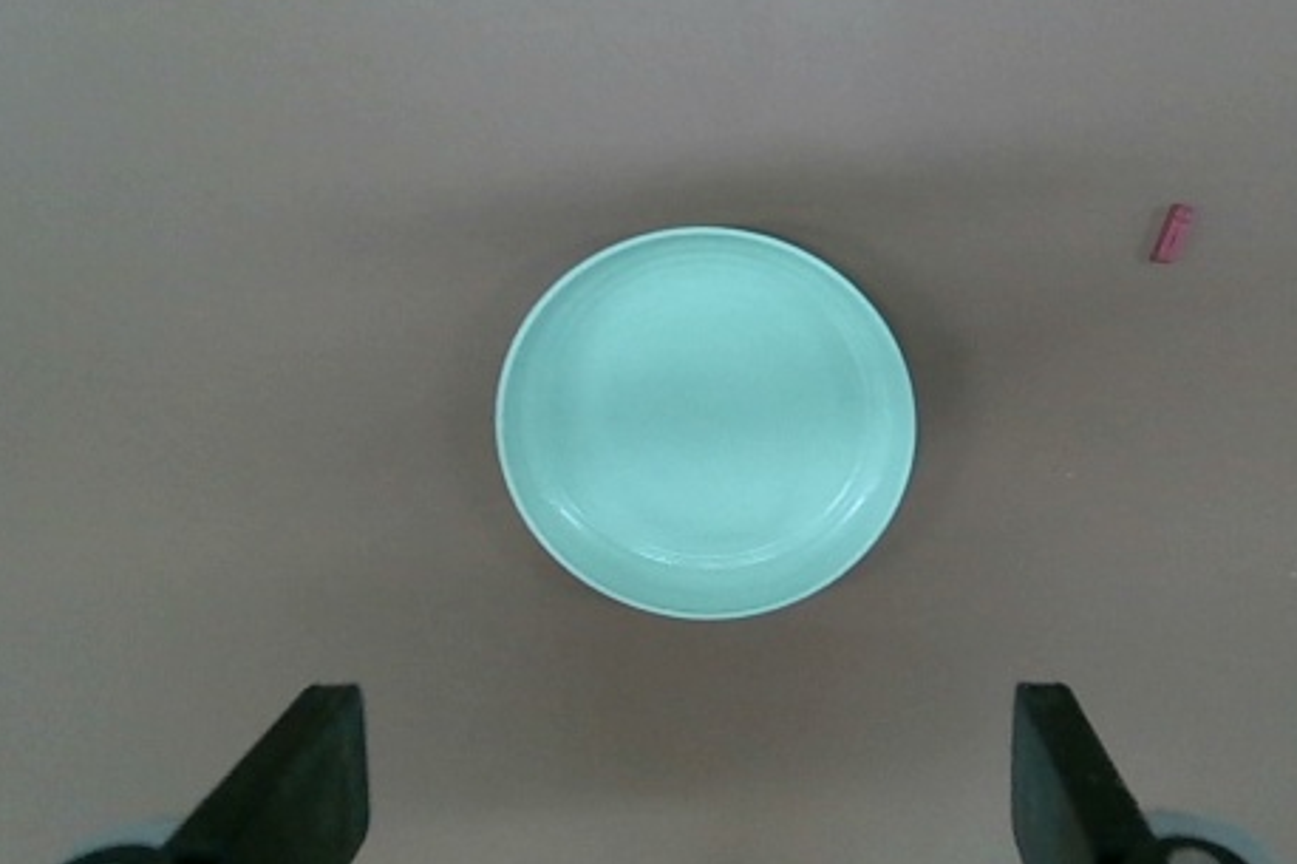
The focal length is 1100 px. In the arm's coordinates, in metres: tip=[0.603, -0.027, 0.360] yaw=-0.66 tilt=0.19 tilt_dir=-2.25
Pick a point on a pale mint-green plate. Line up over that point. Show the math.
Pale mint-green plate: at (706, 409)
Spot straight below the gripper: (741, 207)
Offset right in the picture ≈ -0.019 m
Offset up in the picture ≈ -0.098 m
Picture right, in the arm's axes = (cos(yaw), sin(yaw)) = (cos(-0.66), sin(-0.66)) = (0.790, -0.613)
Picture up, in the arm's axes = (-sin(yaw), cos(yaw)) = (0.613, 0.790)
Move = offset right × picture right + offset up × picture up = -0.019 × (0.790, -0.613) + (-0.098) × (0.613, 0.790) = (-0.075, -0.066) m
Goal = tip + move = (0.603, -0.027) + (-0.075, -0.066) = (0.528, -0.093) m
Distance to move = √((-0.075)² + (-0.066)²) = 0.100 m
Already lined up (within 0.02 m)? 0.100 ≥ 0.02, so no
